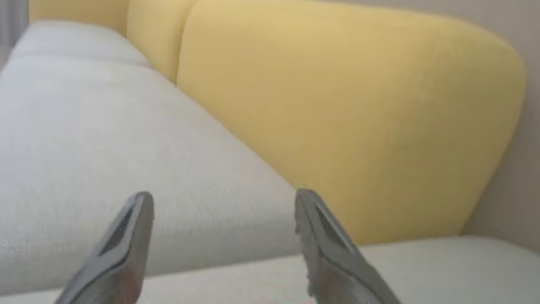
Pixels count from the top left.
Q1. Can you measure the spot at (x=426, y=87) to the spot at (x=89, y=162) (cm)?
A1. 51.6

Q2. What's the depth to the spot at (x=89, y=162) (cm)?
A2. 54.4

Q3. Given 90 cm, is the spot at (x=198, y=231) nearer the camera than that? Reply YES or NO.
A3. YES

